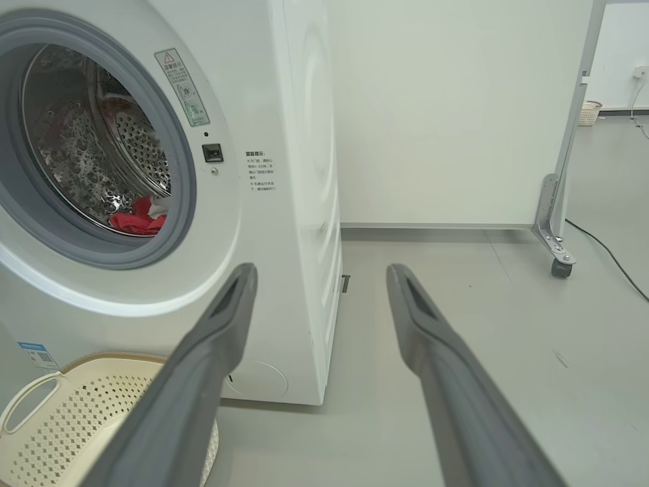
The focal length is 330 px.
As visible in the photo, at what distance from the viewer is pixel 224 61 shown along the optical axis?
333 mm

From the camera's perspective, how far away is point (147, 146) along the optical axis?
0.80 meters

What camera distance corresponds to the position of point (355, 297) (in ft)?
2.85

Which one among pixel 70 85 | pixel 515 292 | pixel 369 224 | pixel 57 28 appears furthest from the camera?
pixel 369 224

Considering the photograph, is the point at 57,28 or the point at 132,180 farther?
the point at 132,180

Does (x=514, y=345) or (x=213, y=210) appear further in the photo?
(x=514, y=345)

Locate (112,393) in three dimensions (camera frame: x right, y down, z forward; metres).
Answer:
(-0.382, 0.269, 0.552)

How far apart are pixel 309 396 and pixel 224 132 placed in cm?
43.5

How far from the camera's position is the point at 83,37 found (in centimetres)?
34.3

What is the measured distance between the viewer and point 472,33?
0.81 m

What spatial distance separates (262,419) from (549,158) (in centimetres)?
93.7

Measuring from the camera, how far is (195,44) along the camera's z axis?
328 millimetres

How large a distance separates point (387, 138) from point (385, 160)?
0.196ft

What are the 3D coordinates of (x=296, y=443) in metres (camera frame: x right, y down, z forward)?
(-0.047, 0.334, 0.524)

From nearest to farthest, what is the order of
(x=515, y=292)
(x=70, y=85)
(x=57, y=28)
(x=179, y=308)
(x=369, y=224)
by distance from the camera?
(x=57, y=28), (x=179, y=308), (x=70, y=85), (x=515, y=292), (x=369, y=224)

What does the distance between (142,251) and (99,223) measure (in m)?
0.16

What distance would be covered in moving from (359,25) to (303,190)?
24.48 inches

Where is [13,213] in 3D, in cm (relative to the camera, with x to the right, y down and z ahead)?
(-45.8, -4.6, 45.8)

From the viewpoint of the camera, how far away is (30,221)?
18.24 inches

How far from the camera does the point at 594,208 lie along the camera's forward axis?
122.1cm

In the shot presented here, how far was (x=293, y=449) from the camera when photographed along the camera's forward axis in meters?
0.52

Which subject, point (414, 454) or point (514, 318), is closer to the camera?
point (414, 454)

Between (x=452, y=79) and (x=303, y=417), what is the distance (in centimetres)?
84.3
